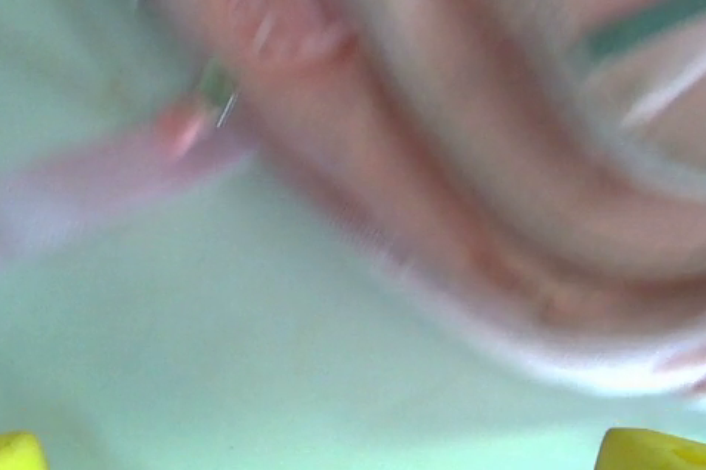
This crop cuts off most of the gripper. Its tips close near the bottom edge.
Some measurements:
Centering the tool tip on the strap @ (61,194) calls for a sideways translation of 8.3 cm to the left.
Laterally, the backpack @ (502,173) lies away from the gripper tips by 5.1 cm to the right.
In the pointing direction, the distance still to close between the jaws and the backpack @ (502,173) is 8.8 cm.
